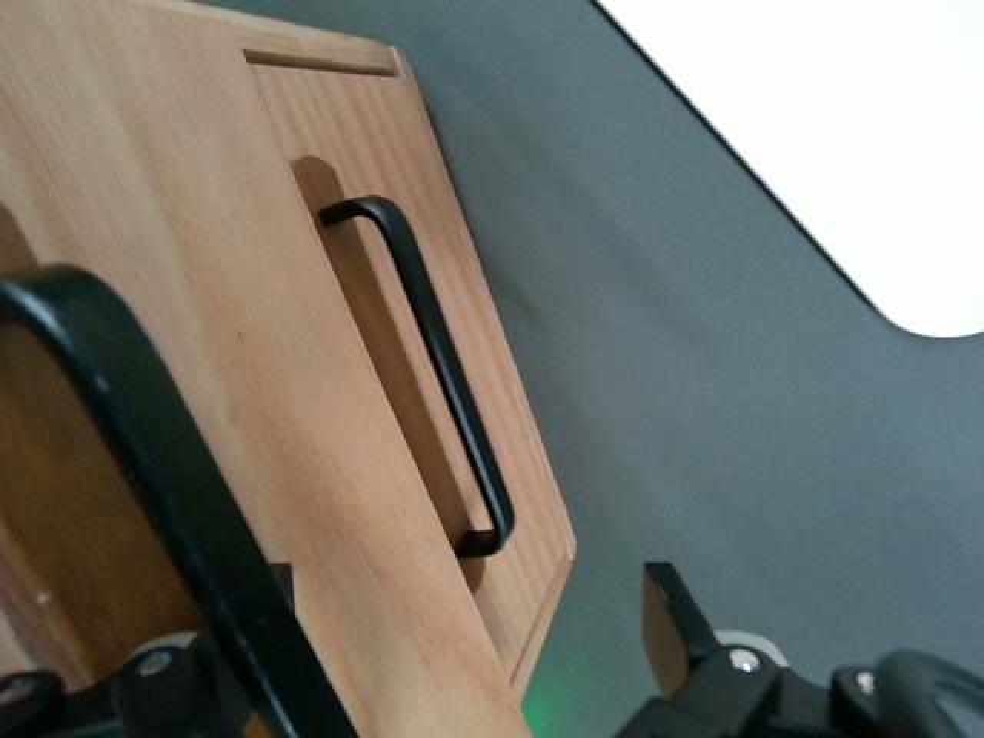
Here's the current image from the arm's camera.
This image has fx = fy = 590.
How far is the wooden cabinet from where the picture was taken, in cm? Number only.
15.2

